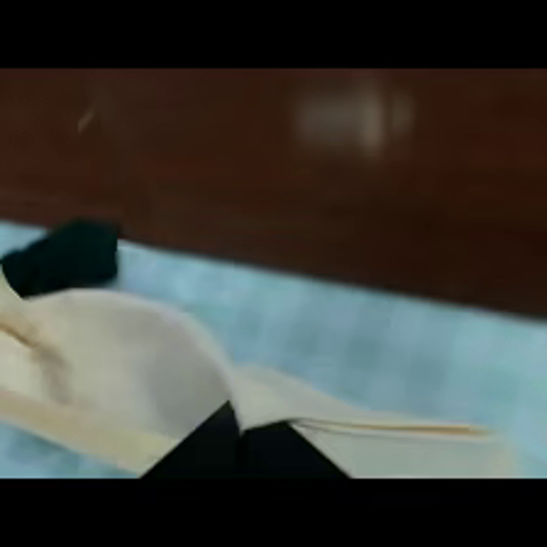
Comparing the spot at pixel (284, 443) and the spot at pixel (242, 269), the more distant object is the spot at pixel (242, 269).
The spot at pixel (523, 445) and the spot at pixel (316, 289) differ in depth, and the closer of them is the spot at pixel (523, 445).
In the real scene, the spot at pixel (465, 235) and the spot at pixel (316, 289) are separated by 19.0 centimeters, point to point.
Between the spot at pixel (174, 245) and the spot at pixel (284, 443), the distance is 67.6 centimeters.
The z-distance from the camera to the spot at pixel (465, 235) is 67.9 centimeters.
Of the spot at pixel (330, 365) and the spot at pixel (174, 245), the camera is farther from the spot at pixel (174, 245).
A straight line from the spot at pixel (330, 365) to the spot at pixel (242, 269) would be 18.4 centimeters long.
